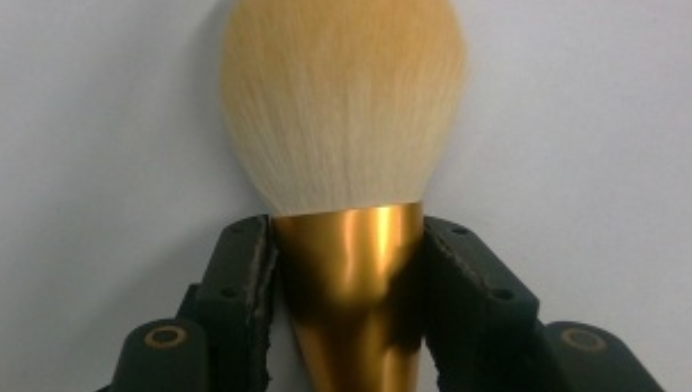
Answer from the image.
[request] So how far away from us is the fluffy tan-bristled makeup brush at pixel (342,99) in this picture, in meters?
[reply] 0.071
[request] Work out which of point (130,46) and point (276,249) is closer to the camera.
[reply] point (276,249)
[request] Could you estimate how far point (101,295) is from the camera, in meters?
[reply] 0.105
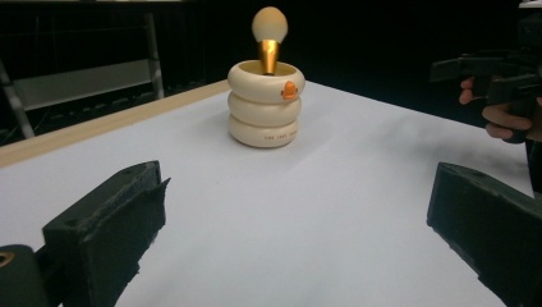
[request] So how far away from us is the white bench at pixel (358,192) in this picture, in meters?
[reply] 0.318
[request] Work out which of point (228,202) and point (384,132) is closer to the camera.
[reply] point (228,202)
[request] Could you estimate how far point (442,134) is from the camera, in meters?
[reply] 0.463
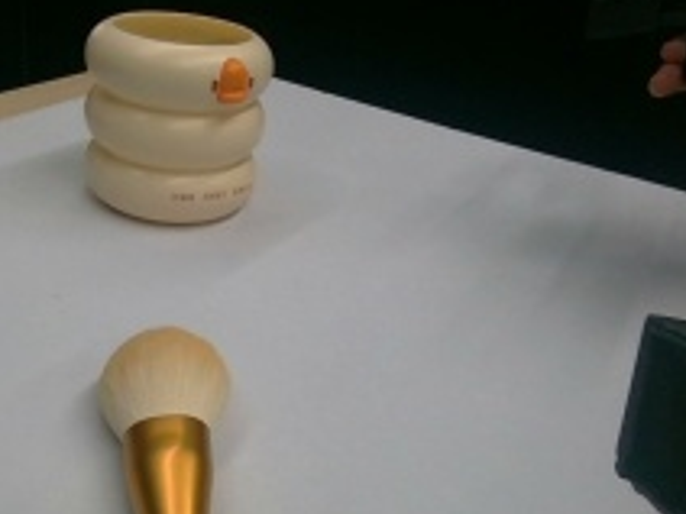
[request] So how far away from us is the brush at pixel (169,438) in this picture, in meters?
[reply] 0.216
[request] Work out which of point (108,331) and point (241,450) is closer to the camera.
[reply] point (241,450)
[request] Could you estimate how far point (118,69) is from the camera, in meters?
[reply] 0.347
